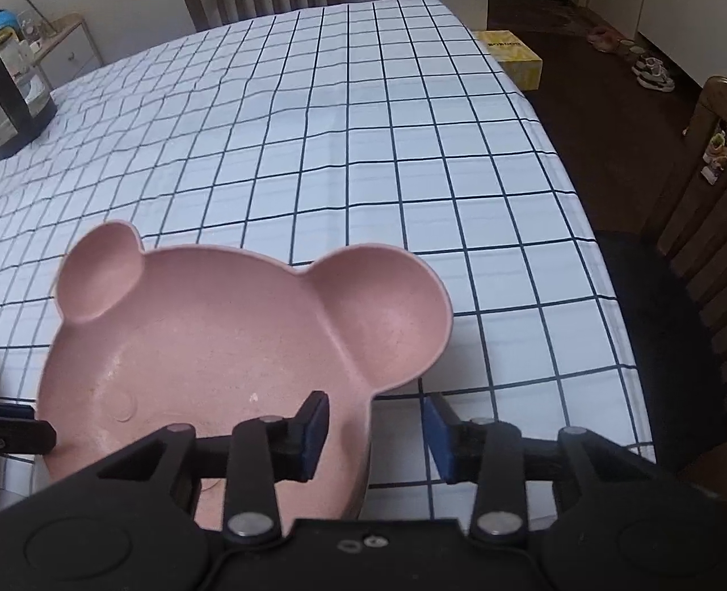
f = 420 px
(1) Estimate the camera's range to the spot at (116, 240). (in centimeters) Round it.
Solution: Approximately 23 centimeters.
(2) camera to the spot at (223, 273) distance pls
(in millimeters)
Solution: I'd say 208 millimeters.
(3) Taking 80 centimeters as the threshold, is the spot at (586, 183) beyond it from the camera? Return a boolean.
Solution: true
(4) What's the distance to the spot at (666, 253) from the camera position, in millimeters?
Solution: It's roughly 597 millimeters from the lens.
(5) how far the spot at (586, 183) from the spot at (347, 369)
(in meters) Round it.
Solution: Somewhere around 1.37 meters.
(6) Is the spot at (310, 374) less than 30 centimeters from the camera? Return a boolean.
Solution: true
